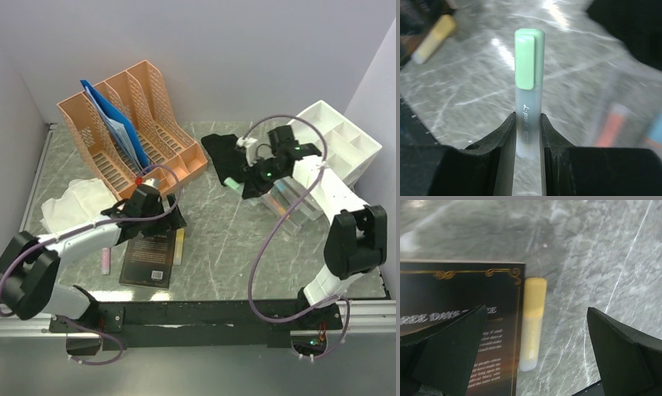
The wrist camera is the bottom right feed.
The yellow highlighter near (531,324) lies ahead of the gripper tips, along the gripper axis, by 1.2 centimetres.
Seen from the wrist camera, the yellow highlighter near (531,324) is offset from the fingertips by 0.7 centimetres to the left.
